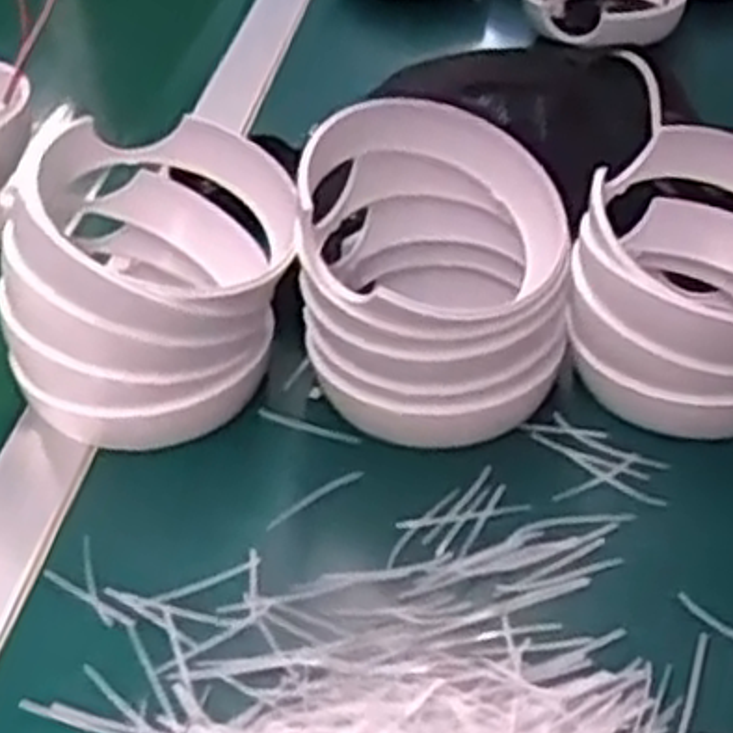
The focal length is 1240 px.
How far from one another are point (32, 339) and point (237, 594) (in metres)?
0.139

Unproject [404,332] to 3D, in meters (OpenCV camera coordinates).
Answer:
(0.016, -0.014, 0.503)

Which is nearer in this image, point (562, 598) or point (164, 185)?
point (562, 598)

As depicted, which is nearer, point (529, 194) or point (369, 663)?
point (369, 663)

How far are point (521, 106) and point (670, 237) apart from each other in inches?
5.52

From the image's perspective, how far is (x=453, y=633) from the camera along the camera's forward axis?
18.39 inches

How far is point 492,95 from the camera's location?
0.691 m

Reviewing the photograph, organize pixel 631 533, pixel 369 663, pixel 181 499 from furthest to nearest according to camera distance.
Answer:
pixel 181 499
pixel 631 533
pixel 369 663

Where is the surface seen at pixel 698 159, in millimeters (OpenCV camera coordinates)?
(159, -99, 580)

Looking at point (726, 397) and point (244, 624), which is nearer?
point (244, 624)

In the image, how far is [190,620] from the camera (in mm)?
478

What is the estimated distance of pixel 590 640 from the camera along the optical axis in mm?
458

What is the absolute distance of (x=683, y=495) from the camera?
0.519 metres

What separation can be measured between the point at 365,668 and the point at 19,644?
0.129m

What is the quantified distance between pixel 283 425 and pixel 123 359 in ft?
0.273

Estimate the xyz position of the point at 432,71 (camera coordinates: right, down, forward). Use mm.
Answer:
(37, -164, 681)

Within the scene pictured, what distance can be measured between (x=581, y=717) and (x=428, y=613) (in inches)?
2.85

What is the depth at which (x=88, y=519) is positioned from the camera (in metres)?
0.554

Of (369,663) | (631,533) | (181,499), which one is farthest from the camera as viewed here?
(181,499)

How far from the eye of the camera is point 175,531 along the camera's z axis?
1.842 ft

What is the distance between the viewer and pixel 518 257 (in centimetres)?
59.9

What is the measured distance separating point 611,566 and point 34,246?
0.266 metres

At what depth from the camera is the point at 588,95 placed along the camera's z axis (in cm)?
70.0
